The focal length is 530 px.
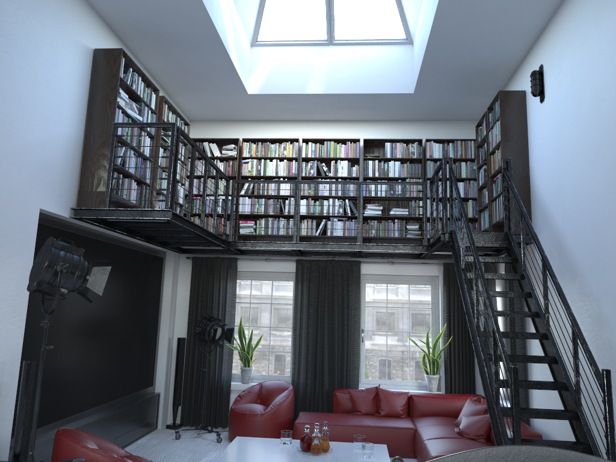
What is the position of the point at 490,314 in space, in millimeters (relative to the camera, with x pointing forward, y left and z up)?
(3953, -1354, -776)

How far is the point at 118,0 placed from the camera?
5.13m

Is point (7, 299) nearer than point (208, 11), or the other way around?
point (7, 299)

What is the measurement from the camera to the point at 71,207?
491 cm

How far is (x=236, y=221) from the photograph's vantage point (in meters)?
7.87

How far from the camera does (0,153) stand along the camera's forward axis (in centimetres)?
393

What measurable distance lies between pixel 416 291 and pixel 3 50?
5889 millimetres

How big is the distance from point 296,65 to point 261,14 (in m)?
0.79

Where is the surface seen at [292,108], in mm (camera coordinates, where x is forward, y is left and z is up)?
(7738, 223, 1467)

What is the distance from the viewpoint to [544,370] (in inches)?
207

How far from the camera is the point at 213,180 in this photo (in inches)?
311

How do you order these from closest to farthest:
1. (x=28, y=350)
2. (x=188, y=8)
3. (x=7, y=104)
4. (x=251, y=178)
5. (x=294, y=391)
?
1. (x=7, y=104)
2. (x=28, y=350)
3. (x=188, y=8)
4. (x=294, y=391)
5. (x=251, y=178)

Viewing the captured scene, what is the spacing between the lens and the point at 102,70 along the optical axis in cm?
524

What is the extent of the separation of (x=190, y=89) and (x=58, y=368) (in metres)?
3.88

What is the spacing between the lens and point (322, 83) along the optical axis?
7195 millimetres

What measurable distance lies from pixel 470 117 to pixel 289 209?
9.82 ft

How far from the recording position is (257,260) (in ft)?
25.9

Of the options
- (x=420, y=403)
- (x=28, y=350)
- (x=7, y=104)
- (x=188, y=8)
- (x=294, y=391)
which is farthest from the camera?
(x=294, y=391)

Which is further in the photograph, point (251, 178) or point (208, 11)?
point (251, 178)

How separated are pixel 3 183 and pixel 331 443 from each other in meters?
4.16

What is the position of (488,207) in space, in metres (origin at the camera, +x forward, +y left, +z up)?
(6.37, -2.16, 0.03)

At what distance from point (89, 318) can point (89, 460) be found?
197cm

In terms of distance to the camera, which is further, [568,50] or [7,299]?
[568,50]
